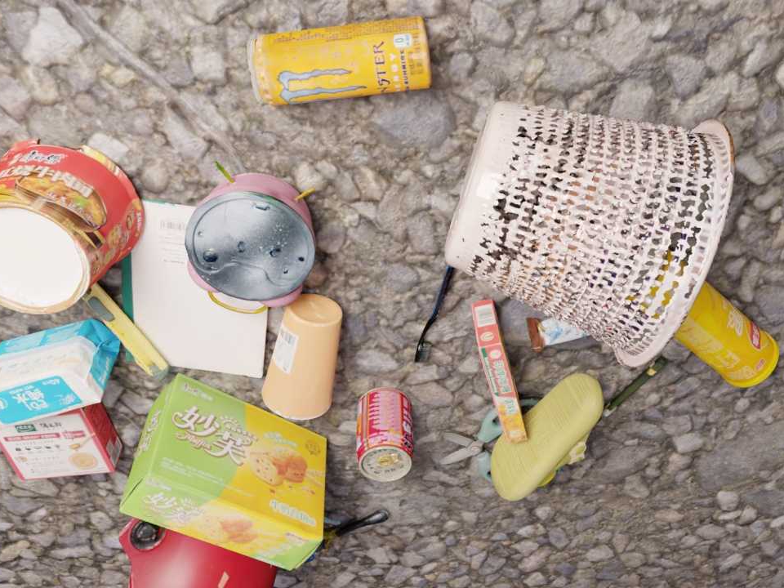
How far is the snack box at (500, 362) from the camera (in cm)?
84.4
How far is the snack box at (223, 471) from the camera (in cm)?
85.0
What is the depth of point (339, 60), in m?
0.595
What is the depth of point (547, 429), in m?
0.852
